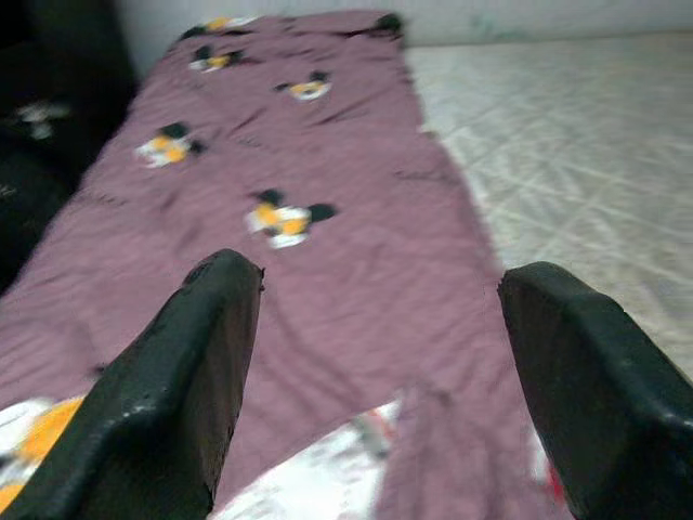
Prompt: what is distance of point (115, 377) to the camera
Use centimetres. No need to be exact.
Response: 6 cm.

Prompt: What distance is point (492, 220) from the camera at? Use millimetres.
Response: 656 mm.

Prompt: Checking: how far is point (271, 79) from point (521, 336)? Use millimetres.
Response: 1035 mm.

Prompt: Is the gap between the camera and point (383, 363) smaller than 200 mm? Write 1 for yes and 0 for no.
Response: 0

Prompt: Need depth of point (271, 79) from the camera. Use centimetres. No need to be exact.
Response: 102 cm.

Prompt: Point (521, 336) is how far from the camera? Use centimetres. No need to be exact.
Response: 9 cm.

